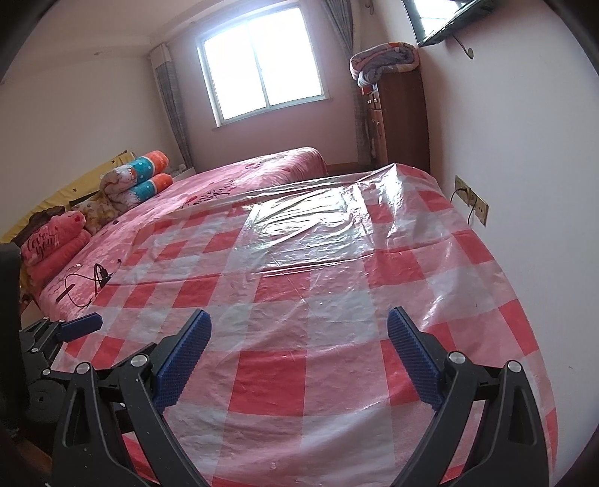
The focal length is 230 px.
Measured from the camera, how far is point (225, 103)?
7.970 feet

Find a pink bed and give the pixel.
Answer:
[261,169]

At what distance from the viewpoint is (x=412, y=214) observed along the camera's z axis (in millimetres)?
281

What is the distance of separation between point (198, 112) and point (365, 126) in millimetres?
2097

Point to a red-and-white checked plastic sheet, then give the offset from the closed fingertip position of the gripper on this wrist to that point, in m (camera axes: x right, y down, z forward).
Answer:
(337, 284), offset (0.033, -0.002, 0.092)

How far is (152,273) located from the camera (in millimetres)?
320

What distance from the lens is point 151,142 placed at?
7.481 feet

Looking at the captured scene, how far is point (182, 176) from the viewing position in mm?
2371

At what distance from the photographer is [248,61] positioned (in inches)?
81.00

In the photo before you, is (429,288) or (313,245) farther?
(313,245)

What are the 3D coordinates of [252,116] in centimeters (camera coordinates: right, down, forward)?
(-57.9, -156.3, 238.2)

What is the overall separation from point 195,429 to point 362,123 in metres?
2.579

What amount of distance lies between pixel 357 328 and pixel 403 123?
1.484 m

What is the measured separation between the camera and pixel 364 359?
151 mm

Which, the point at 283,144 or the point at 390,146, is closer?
the point at 390,146

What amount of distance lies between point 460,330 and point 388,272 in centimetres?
9.3

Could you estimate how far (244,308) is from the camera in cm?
22.2

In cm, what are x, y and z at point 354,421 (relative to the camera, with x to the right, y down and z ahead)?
(3.3, 10.9, 11.3)

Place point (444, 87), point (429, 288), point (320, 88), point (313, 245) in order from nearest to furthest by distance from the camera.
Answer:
point (429, 288)
point (313, 245)
point (444, 87)
point (320, 88)
